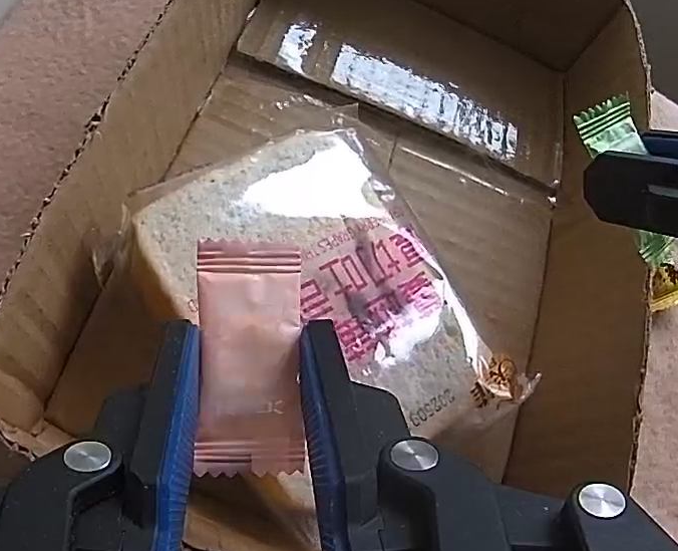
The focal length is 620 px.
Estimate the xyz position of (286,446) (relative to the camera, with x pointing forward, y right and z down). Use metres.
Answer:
(0.117, -0.009, 0.033)

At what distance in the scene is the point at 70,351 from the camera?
0.18m

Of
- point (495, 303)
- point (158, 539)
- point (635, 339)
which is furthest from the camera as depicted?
point (495, 303)

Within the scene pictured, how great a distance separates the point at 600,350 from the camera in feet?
0.63

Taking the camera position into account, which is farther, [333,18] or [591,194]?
[333,18]

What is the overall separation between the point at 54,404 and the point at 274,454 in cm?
9.3

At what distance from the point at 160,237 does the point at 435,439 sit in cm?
9.4

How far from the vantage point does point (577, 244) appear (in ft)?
0.76

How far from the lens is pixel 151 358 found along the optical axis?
7.28 inches

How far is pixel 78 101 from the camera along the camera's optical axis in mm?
212

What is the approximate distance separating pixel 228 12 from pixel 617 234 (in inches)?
6.63

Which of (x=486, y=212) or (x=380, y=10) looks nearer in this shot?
(x=486, y=212)

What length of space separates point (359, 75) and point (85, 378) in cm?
16.2

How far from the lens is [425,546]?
0.07m

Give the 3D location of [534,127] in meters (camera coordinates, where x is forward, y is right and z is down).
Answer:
(0.271, 0.092, -0.065)

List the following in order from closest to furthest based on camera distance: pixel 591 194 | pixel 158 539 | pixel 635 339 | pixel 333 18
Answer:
pixel 158 539 → pixel 591 194 → pixel 635 339 → pixel 333 18

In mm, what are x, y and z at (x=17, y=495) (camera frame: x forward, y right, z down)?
(69, -40, 30)

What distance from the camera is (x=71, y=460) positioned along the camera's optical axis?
0.255ft

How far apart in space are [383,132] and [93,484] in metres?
0.20

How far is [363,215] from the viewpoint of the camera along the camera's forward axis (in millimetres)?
190

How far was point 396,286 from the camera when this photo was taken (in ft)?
0.59

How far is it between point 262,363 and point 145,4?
187mm

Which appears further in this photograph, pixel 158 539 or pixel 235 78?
pixel 235 78
